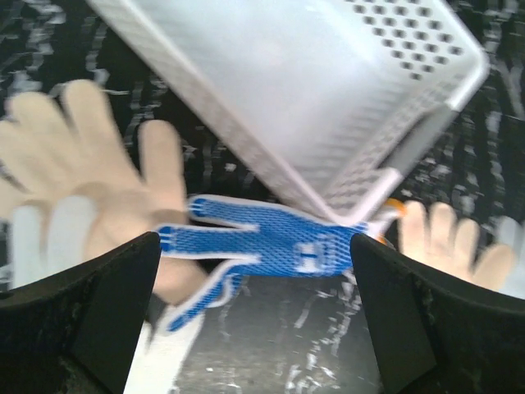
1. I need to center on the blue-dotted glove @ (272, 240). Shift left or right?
right
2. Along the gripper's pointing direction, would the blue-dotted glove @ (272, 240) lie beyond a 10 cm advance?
no
